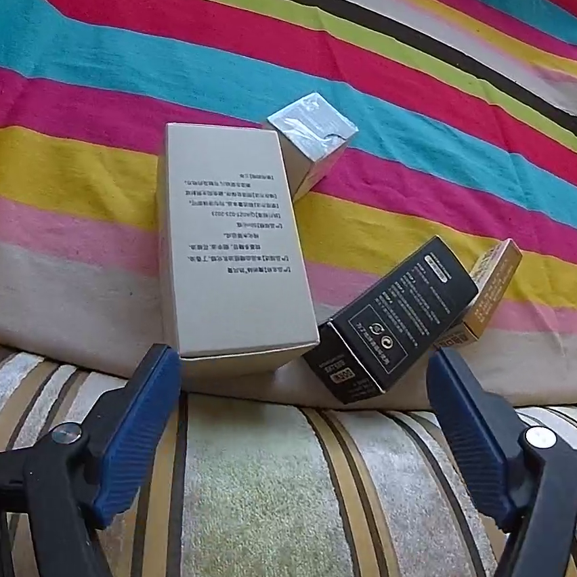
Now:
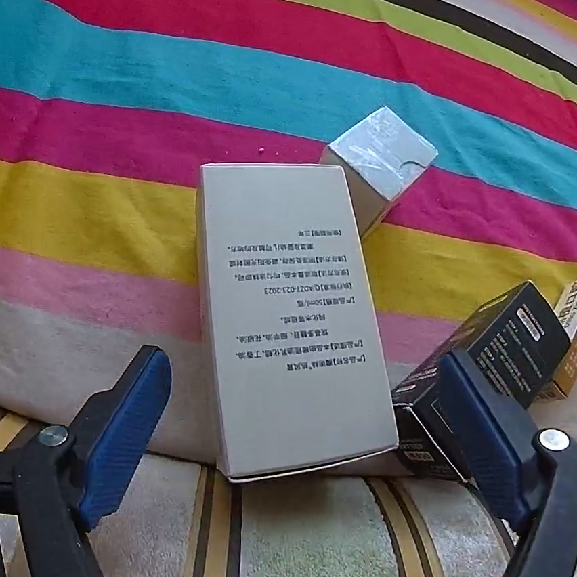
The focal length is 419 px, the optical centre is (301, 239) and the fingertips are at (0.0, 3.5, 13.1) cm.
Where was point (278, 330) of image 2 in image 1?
[222, 242]
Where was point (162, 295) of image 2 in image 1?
[125, 238]
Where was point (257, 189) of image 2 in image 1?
[209, 143]
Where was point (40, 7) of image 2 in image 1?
out of view
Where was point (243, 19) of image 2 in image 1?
[202, 22]
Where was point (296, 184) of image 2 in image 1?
[240, 141]
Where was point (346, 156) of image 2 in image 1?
[280, 127]
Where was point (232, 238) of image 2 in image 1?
[188, 175]
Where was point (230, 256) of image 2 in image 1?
[186, 188]
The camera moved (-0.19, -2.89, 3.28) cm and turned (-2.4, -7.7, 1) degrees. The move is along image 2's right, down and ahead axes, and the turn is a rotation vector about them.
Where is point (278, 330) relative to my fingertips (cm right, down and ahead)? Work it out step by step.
Match in image 1: (222, 242)
Lens distortion: small
With the camera's turn undone = (222, 242) rotated by (2.4, 7.7, -1) degrees = (279, 225)
Shift in y = 225 − 330 = -105 px
Pixels from centre = 225 − 239 = -14 px
Depth = (focal length × move down − pixels from centre × move ahead) / shift = (419 × (-2.89) − (-14) × 3.28) / (-105) = (-1210.91 − (-45.92)) / (-105) = -1164.99 / (-105) = 11.1 cm
Right of the camera = (x − centre x) × depth / focal length = (278 − 301) × 11.1 / 419 = -0.6 cm
Down from the camera = (y − centre y) × depth / focal length = (330 − 239) × 11.1 / 419 = 2.4 cm
From the fingertips = (right, down, depth) − fingertips = (-0.6, 2.4, 11.1) − (0.0, 3.5, 13.1) = (-0.6, -1.1, -2.0) cm
Would the fingertips close on that exact spot? maybe
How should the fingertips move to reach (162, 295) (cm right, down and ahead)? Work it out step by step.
Match in image 1: (125, 238)
Lens distortion: small
With the camera's turn undone = (125, 238) rotated by (2.4, 7.7, -1) degrees = (188, 223)
Shift in y = 223 − 295 = -72 px
Pixels from centre = 223 − 239 = -16 px
Depth = (focal length × move down − pixels from centre × move ahead) / shift = (419 × (-2.89) − (-16) × 3.28) / (-72) = (-1210.91 − (-52.48)) / (-72) = -1158.43 / (-72) = 16.1 cm
Right of the camera ≈ -5.6 cm
Down from the camera ≈ 2.3 cm
From the fingertips = (right, down, depth) − fingertips = (-5.6, 2.3, 16.1) − (0.0, 3.5, 13.1) = (-5.6, -1.2, 3.0) cm
Would the fingertips close on that exact spot? no
